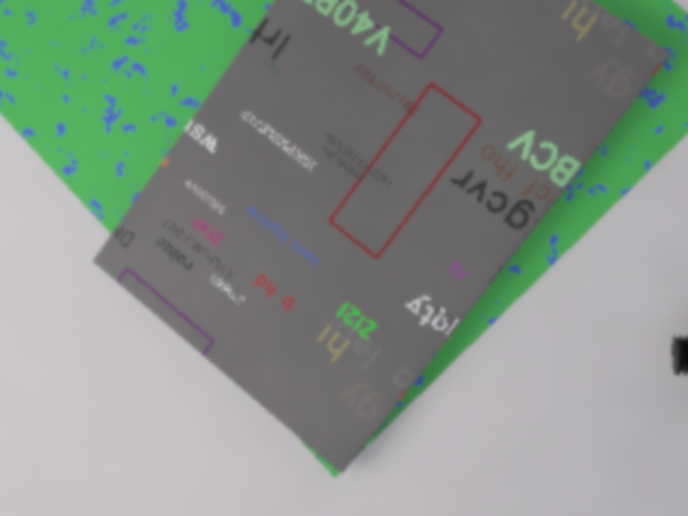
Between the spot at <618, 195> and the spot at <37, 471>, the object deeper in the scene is the spot at <37, 471>.
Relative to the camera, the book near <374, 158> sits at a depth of 38.1 cm.
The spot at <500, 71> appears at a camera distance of 36.9 cm.
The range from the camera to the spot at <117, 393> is 41.9 cm.
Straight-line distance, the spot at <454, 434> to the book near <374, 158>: 12.1 cm.
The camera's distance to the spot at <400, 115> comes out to 37.8 cm.
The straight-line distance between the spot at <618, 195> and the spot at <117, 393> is 23.8 cm.
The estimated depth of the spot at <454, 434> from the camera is 38.2 cm.
